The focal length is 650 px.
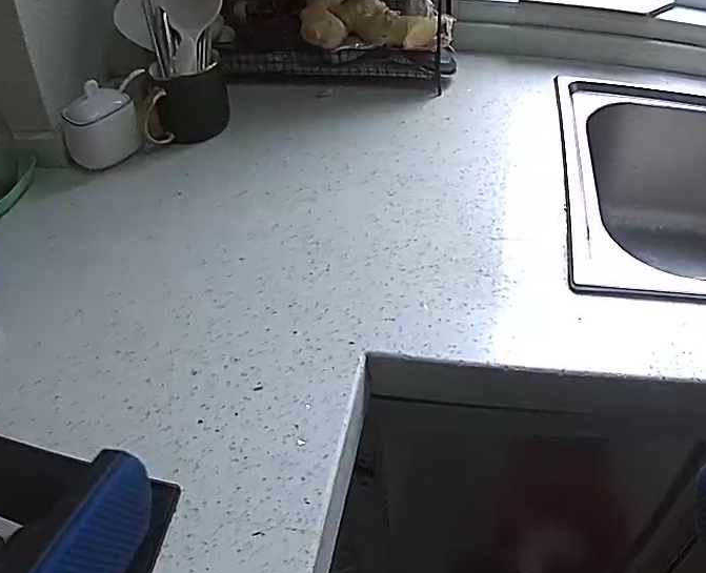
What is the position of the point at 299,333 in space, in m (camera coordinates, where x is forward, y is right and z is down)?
(0.469, -0.040, 0.035)

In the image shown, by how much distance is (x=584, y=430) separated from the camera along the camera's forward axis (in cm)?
47.0

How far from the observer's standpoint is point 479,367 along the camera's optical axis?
43.9 centimetres

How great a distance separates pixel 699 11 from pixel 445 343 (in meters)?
0.68

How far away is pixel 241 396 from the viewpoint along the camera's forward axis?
42.9cm

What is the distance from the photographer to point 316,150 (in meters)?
0.65

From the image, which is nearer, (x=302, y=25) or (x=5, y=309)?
(x=5, y=309)

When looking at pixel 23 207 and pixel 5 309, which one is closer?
pixel 5 309

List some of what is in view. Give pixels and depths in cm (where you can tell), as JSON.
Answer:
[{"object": "wire rack", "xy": [340, 23]}, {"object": "utensil cup", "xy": [187, 86], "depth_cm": 63.9}, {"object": "L-shaped worktop", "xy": [240, 286], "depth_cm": 51.1}]

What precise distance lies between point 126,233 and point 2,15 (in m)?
0.28

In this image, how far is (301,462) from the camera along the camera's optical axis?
39.0 cm

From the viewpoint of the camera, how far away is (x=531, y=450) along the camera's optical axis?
50.6 centimetres

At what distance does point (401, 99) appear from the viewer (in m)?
0.73

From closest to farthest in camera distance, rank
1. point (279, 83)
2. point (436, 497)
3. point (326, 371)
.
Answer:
point (326, 371) → point (436, 497) → point (279, 83)

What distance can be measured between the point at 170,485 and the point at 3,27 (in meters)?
0.51

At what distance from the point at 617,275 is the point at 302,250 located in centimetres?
26.1

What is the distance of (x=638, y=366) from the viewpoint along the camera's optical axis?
42.1 centimetres

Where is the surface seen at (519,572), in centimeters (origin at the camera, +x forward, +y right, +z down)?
(71.5, 19.8, 35.5)
